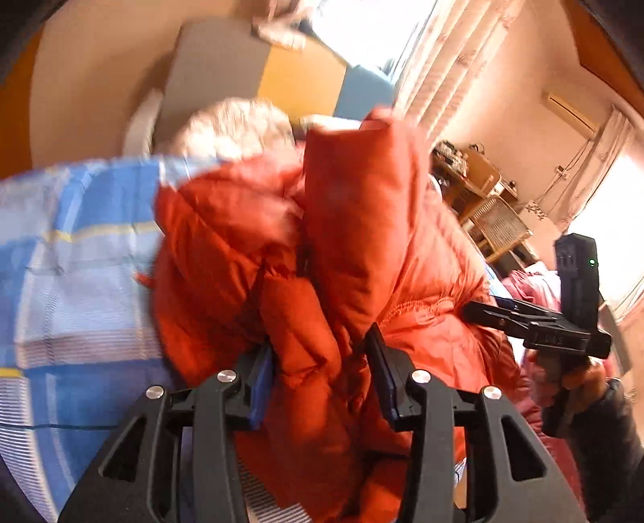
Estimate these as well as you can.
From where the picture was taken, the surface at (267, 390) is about 85 millimetres away.
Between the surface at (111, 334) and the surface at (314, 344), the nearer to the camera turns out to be the surface at (314, 344).
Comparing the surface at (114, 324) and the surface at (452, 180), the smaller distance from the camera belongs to the surface at (114, 324).
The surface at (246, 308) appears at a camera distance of 106 millimetres.
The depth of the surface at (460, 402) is 65 millimetres.
